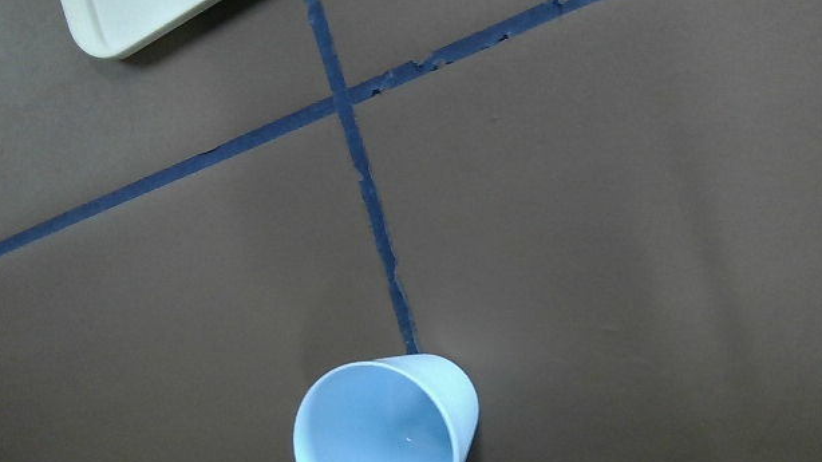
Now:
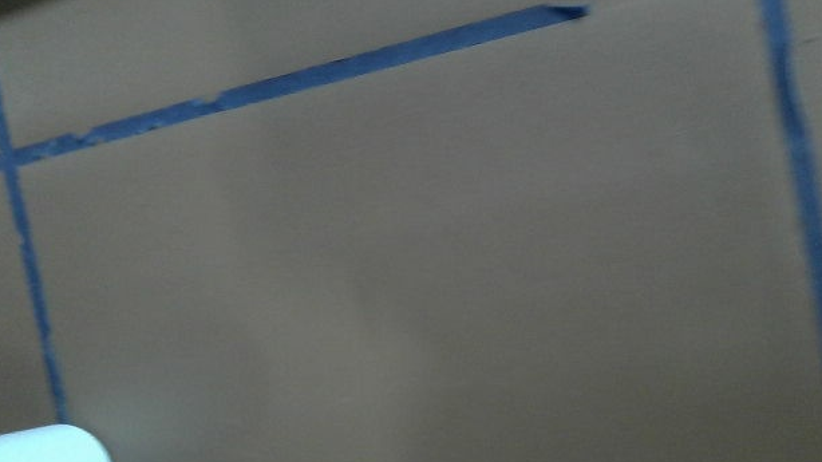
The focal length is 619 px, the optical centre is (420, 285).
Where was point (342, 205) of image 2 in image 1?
[730, 82]
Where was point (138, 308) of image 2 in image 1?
[494, 227]
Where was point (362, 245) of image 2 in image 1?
[758, 120]
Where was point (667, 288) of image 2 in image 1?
out of view
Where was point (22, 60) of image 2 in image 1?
[352, 0]
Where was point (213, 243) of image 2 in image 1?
[578, 145]
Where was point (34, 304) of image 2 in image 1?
[377, 240]
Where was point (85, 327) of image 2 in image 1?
[434, 254]
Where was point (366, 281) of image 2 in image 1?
[766, 158]
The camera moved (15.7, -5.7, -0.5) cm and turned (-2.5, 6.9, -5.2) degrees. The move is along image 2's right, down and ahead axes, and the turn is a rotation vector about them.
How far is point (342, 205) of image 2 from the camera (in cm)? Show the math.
In image 1: (730, 82)
Lens distortion: small
With the camera's turn undone = (730, 82) rotated by (2.5, -6.9, 5.2) degrees = (663, 88)
Parallax in x = 663 - 342 = 321 px
Pixels from centre = 663 - 420 = 243 px
Depth = (focal length * move right - pixels from centre * move ahead) / parallax = (619 * 15.7 - 243 * (-0.5)) / 321 = (9718.3 - (-121.5)) / 321 = 9839.8 / 321 = 30.7 cm
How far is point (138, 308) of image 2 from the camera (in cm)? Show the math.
In image 1: (494, 227)
Lens distortion: small
With the camera's turn undone = (494, 227) rotated by (2.5, -6.9, 5.2) degrees = (426, 204)
Parallax in x = 426 - 138 = 288 px
Pixels from centre = 426 - 420 = 6 px
Depth = (focal length * move right - pixels from centre * move ahead) / parallax = (619 * 15.7 - 6 * (-0.5)) / 288 = (9718.3 - (-3)) / 288 = 9721.3 / 288 = 33.8 cm
